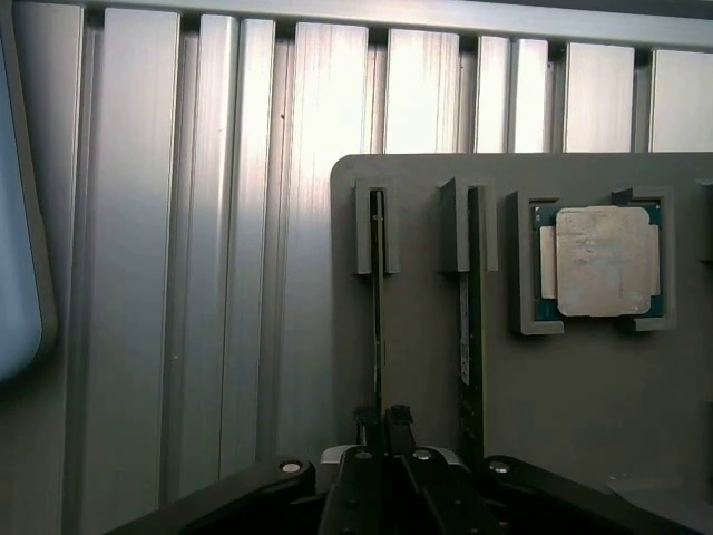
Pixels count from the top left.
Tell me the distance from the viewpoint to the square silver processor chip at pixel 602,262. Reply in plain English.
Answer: From where the picture was taken, the square silver processor chip at pixel 602,262 is about 0.169 metres away.
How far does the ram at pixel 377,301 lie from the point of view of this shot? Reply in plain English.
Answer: The z-distance from the camera to the ram at pixel 377,301 is 0.168 metres.
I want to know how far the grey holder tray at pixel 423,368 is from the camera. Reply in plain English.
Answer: The photo places the grey holder tray at pixel 423,368 at a depth of 0.179 metres.
